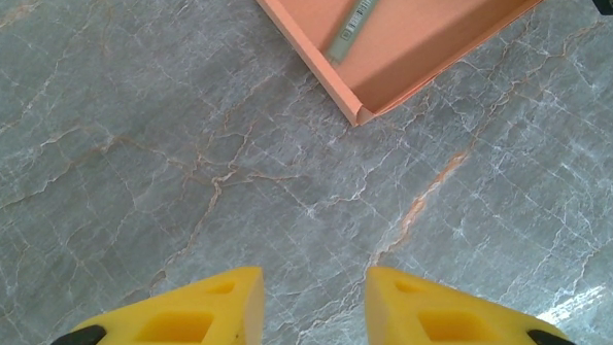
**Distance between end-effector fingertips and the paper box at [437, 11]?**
approx. 7.5 in

